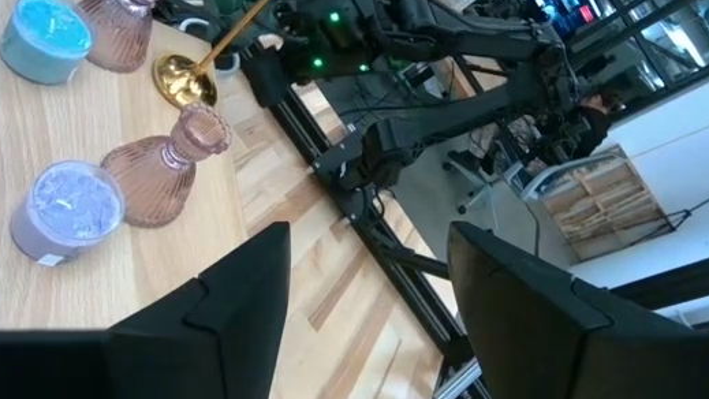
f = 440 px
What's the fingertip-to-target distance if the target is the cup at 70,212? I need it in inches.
Approximately 8.7 inches.
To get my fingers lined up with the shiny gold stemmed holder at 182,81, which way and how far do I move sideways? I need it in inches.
Left 6.1 inches.
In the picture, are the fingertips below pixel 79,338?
No.
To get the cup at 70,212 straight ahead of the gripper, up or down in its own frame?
Down.
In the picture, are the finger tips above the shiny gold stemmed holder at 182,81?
No.
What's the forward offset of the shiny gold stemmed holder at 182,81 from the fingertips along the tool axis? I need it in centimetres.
Approximately 33.5 centimetres.
